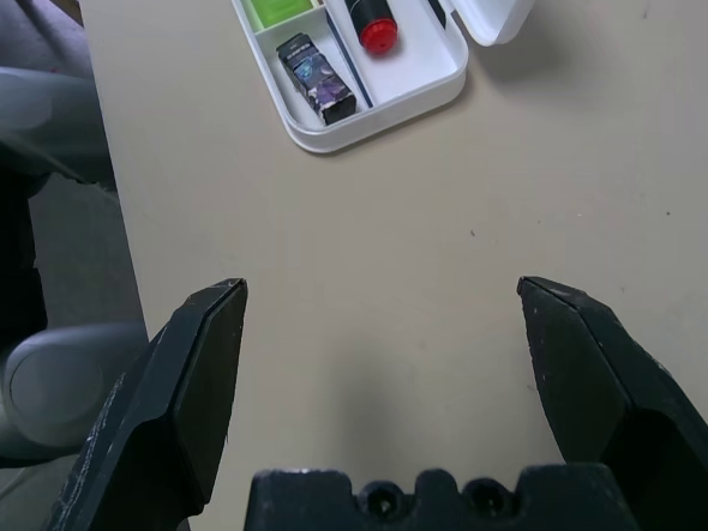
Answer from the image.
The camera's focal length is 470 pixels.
[INFO] pixel (459,417) to the small dark eraser block at (319,76) straight line: 0.155 m
[INFO] pixel (184,246) to pixel (153,228) straight line: 0.018 m
[INFO] pixel (327,318) to pixel (245,100) straight line: 0.112 m
[INFO] pixel (647,138) to pixel (271,338) straight line: 0.179 m
[INFO] the small dark eraser block at (319,76) depth from viewpoint: 0.210 m
[INFO] distance camera to pixel (153,228): 0.208 m
